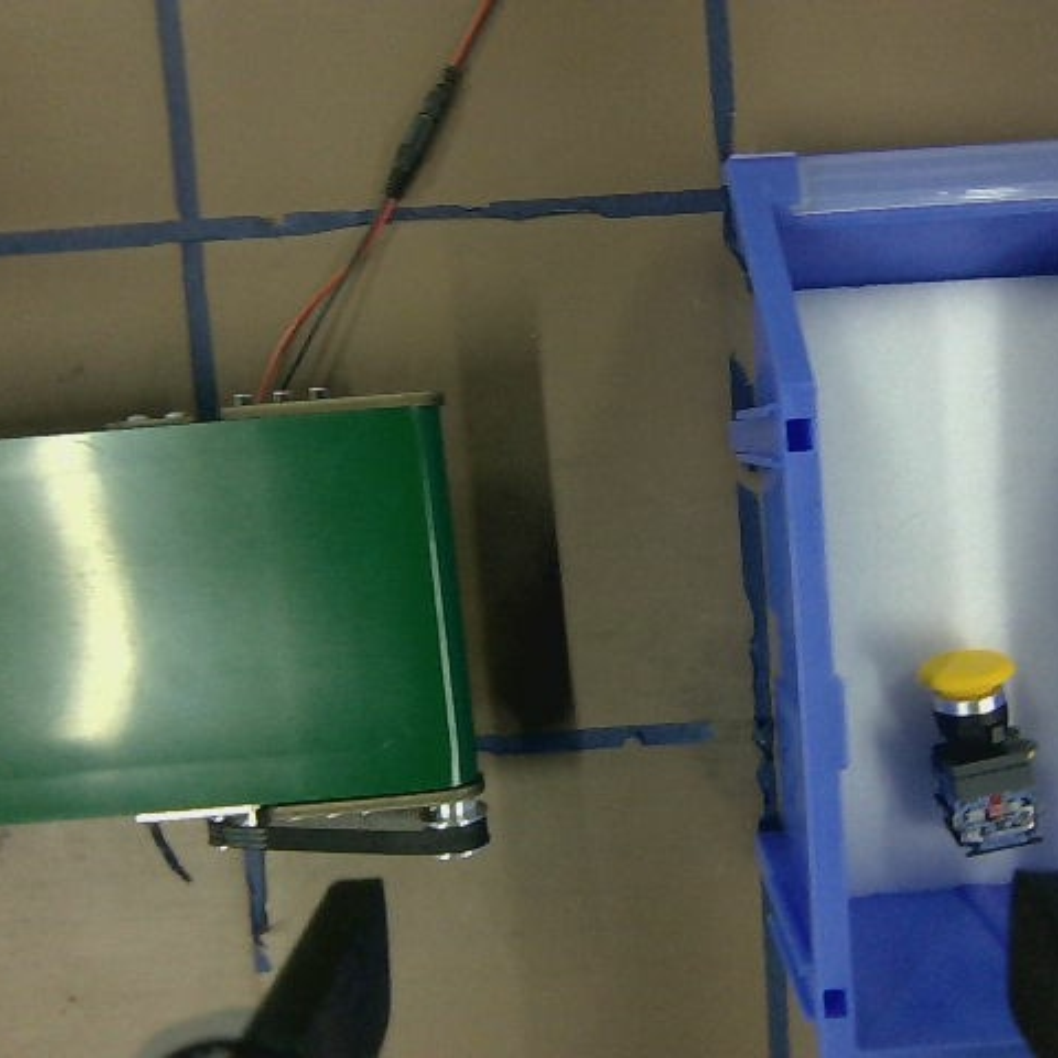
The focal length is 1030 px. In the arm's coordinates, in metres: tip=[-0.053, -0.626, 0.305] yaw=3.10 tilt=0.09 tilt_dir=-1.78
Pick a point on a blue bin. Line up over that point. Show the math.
Blue bin: at (893, 970)
Going straight down, the gripper lands at: (636, 639)
Offset right in the image: about 0.095 m
Offset up in the image: about -0.121 m
Image right, in the arm's axes = (cos(yaw), sin(yaw)) = (cos(3.10), sin(3.10)) = (-0.999, 0.042)
Image up, in the arm's axes = (-sin(yaw), cos(yaw)) = (-0.042, -0.999)
Move = offset right * image right + offset up * image up = 0.095 * (-0.999, 0.042) + (-0.121) * (-0.042, -0.999) = (-0.090, 0.125) m
Target = tip + move = (-0.053, -0.626) + (-0.090, 0.125) = (-0.143, -0.501) m
Distance to move = sqrt((-0.090)^2 + 0.125^2) = 0.154 m
Lined up to begin with (within 0.02 m)? 0.154 >= 0.02, so no
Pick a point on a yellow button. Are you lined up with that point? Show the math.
Yellow button: at (962, 673)
Going straight down, the gripper lands at: (636, 639)
Offset right in the image: about 0.130 m
Offset up in the image: about -0.010 m
Image right, in the arm's axes = (cos(yaw), sin(yaw)) = (cos(3.10), sin(3.10)) = (-0.999, 0.042)
Image up, in the arm's axes = (-sin(yaw), cos(yaw)) = (-0.042, -0.999)
Move = offset right * image right + offset up * image up = 0.130 * (-0.999, 0.042) + (-0.010) * (-0.042, -0.999) = (-0.129, 0.015) m
Target = tip + move = (-0.053, -0.626) + (-0.129, 0.015) = (-0.182, -0.611) m
Distance to move = sqrt((-0.129)^2 + 0.015^2) = 0.130 m
Lined up (within 0.02 m)? 0.130 >= 0.02, so no
